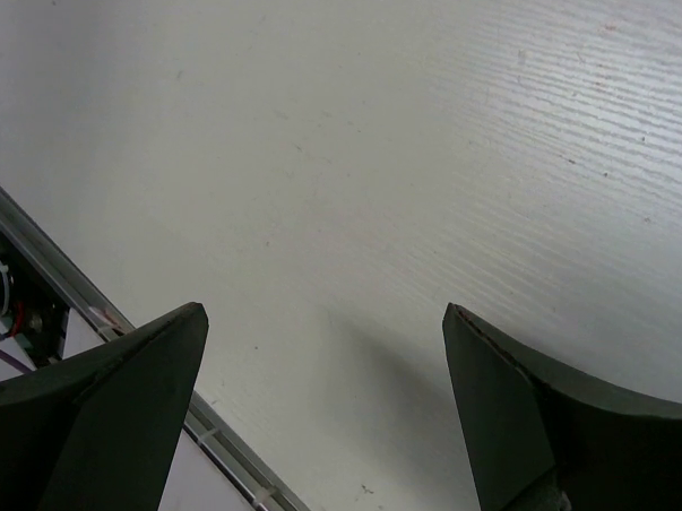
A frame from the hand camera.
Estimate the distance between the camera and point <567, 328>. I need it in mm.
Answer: approximately 187 mm
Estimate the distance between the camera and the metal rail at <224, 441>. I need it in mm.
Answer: approximately 315 mm
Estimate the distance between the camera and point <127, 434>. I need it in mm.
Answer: approximately 95 mm
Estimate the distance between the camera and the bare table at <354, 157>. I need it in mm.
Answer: approximately 242 mm
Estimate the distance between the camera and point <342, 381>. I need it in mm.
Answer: approximately 254 mm
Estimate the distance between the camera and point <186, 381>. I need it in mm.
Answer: approximately 131 mm
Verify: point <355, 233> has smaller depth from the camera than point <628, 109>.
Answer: no
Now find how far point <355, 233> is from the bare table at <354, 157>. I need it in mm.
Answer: approximately 41 mm
